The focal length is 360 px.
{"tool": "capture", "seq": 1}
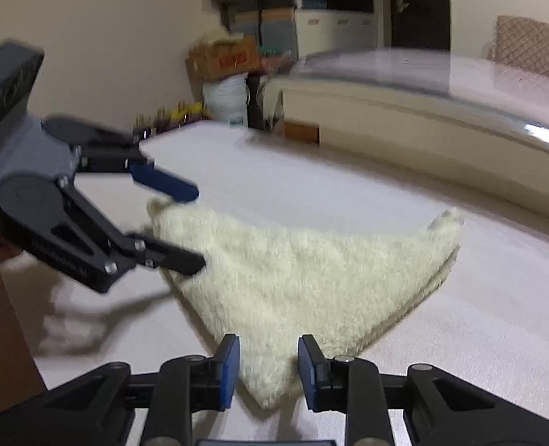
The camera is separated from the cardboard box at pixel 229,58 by 211.4 centimeters.
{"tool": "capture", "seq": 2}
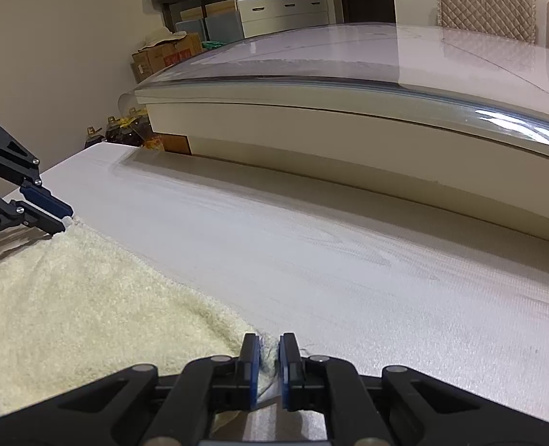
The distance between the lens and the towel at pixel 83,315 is 19.9 centimeters.
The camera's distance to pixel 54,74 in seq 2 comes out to 167.6 centimeters.
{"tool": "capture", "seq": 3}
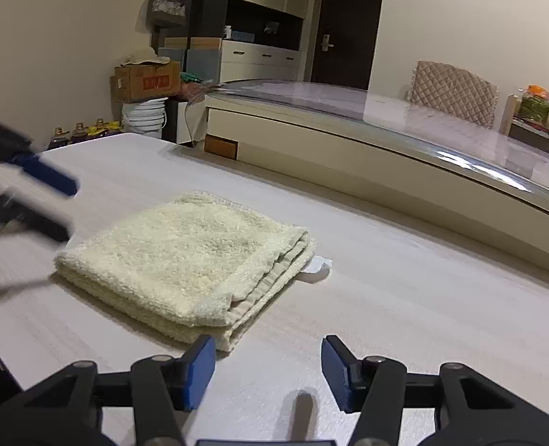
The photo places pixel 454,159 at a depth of 34.8 centimeters.
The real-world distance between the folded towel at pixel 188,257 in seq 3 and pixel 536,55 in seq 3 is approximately 182.3 centimeters.
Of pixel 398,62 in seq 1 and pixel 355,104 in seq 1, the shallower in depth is pixel 355,104 in seq 1.
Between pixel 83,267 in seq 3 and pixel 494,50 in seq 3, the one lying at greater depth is pixel 494,50 in seq 3.
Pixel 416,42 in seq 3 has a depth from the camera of 155.5 centimeters.
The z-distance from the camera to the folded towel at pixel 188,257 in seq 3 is 22.9 centimeters.
